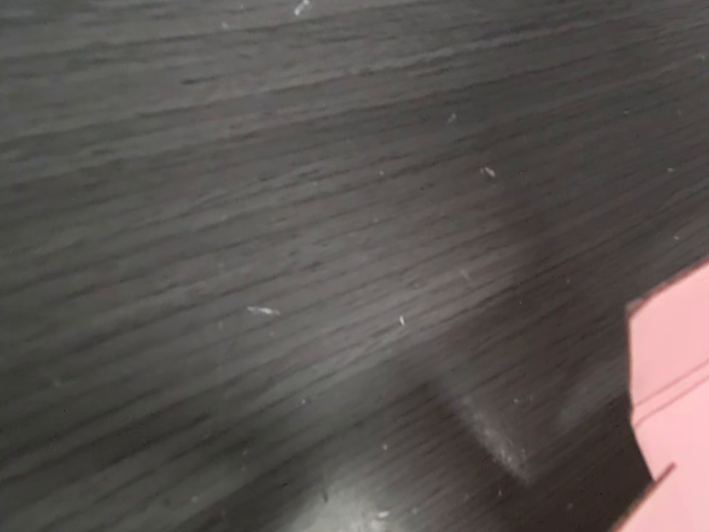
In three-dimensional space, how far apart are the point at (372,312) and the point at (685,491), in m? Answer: About 0.081 m.
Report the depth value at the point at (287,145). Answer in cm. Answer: 11.7 cm, roughly.
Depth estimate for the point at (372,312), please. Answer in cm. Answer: About 12.4 cm.
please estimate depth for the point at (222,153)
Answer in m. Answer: 0.112 m.
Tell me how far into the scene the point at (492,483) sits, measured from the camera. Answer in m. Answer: Estimated at 0.136 m.
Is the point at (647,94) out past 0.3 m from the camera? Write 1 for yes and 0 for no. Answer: 0
